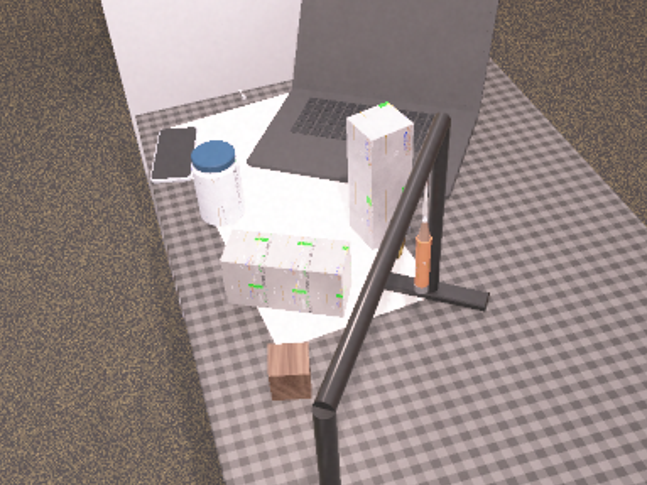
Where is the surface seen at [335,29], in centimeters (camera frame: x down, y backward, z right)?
(-39.5, -149.7, 2.1)

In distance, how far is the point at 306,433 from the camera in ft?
3.28

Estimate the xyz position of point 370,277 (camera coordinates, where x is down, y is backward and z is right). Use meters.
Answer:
(0.034, -0.760, 0.044)

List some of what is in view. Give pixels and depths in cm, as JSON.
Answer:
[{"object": "box", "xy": [288, 272], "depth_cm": 109.0}, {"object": "phone", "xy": [174, 154], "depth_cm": 141.8}, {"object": "jar", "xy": [218, 183], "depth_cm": 121.8}]

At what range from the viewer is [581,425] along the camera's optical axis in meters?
0.99

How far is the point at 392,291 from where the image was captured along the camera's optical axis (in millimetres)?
1162

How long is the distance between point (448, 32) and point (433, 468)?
0.80 m

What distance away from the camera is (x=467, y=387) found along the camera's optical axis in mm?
1040

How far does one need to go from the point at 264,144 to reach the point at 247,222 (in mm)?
192

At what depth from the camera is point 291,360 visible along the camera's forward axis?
1017mm

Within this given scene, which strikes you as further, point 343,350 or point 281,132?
point 281,132

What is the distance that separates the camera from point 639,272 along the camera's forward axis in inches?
46.12

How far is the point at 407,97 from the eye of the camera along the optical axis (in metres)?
1.48

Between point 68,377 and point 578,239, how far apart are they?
144.8 centimetres

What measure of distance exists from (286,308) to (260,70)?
2.716 ft

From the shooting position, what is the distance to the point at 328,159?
1.38m
